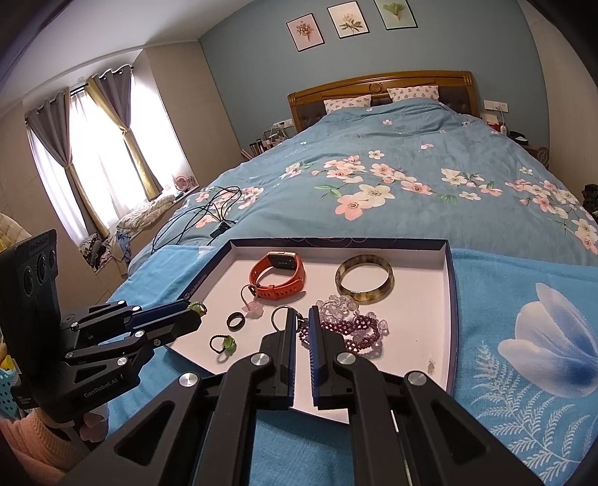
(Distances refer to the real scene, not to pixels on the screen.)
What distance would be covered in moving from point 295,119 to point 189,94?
4.287 feet

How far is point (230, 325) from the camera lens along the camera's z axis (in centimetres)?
24.4

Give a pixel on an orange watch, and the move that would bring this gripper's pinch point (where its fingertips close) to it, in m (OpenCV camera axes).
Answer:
(279,275), offset (-0.028, -0.016, 0.159)

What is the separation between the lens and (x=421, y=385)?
60mm

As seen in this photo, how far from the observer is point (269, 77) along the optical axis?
6.217ft

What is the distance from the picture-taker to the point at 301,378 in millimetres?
176

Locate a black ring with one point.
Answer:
(236,320)

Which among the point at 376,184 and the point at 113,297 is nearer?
the point at 113,297

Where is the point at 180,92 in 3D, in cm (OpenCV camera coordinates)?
(-133.6, -185.8, 179.2)

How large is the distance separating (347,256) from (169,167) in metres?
2.720

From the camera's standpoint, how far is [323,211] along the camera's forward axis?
0.493 meters

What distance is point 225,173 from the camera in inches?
49.63

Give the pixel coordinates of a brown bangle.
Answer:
[364, 282]

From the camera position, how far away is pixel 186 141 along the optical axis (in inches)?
80.48

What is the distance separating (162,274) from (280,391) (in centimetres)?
42.0

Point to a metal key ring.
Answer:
(280,318)

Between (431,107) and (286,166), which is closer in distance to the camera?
(286,166)

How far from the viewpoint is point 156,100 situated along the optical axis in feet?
5.431

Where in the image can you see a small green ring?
[223,343]

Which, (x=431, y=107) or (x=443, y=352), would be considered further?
(x=431, y=107)

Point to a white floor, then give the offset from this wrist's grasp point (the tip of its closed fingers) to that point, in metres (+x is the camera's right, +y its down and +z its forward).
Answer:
[422,262], offset (0.131, -0.033, 0.094)

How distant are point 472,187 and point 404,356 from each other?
22.51 inches

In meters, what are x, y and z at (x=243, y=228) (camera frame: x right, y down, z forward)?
(-0.143, -0.076, 0.567)
